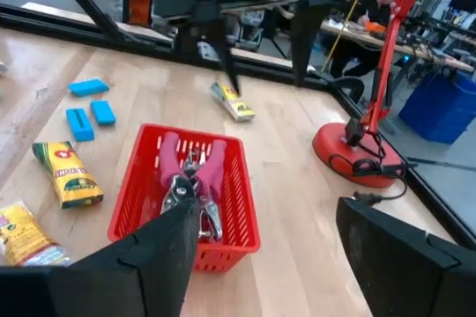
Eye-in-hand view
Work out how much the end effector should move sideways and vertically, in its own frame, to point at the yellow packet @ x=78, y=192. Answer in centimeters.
Go 16.0 cm left and 6.5 cm down.
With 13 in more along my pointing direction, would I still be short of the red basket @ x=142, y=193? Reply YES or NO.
NO
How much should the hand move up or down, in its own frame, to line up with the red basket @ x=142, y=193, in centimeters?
Go 7.7 cm down.
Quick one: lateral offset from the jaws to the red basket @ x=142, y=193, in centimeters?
Looks like 10.9 cm left.
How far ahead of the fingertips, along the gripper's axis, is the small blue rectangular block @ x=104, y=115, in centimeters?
27.8 cm in the pointing direction.
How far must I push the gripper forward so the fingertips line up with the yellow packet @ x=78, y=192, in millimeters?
About 138 mm, forward only.
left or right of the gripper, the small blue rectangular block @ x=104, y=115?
That's left.
